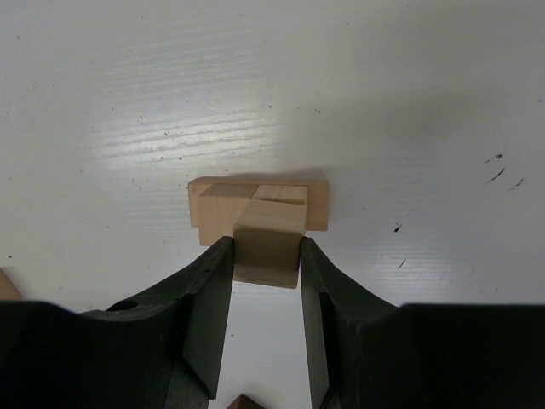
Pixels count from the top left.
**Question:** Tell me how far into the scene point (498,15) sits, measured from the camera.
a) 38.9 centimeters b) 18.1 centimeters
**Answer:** b)

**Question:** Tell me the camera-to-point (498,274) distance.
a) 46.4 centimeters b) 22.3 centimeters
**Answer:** b)

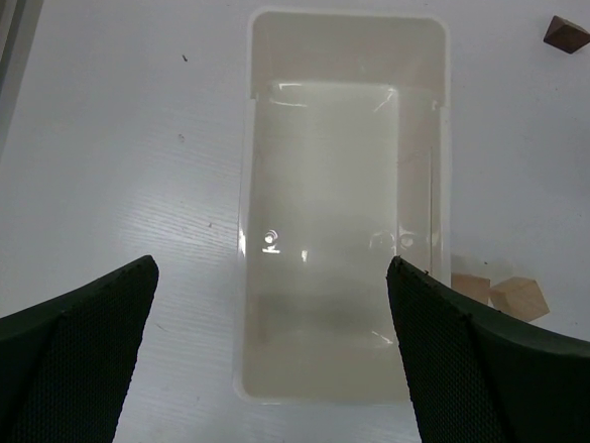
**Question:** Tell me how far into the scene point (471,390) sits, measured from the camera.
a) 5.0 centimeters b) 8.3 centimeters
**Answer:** b)

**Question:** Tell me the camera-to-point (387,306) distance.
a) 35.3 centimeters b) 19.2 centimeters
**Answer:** a)

